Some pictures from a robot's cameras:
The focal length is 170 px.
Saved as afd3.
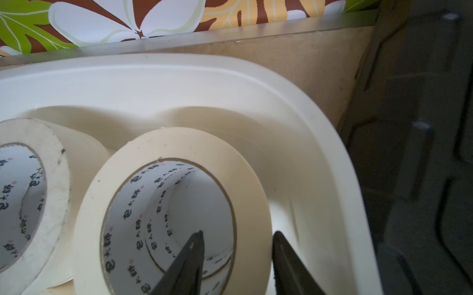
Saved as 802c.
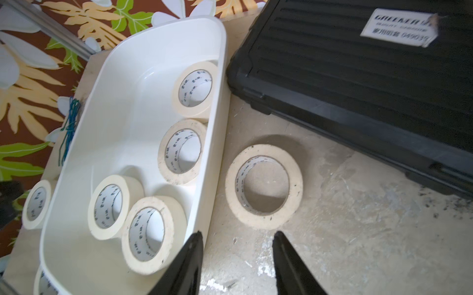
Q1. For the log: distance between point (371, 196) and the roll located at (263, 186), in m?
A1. 0.146 meters.

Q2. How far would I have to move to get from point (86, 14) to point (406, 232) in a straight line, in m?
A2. 0.885 meters.

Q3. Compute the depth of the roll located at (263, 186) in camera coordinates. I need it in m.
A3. 0.277 meters.

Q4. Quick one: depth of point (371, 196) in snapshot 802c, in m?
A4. 0.223 meters.

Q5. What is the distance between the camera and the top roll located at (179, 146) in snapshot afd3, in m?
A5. 0.099 meters.

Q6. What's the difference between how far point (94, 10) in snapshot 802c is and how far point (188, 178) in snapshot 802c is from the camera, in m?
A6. 0.211 meters.

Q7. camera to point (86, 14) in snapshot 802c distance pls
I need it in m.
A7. 0.515 meters.

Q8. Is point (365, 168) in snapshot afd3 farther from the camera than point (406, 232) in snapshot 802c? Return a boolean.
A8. False

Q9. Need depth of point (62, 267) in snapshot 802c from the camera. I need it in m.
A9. 0.284 meters.

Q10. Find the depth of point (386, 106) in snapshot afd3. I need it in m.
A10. 0.095 meters.

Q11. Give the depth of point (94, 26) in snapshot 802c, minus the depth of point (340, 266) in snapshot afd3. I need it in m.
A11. 0.483 meters.

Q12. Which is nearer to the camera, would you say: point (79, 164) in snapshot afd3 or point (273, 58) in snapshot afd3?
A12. Point (79, 164) in snapshot afd3.

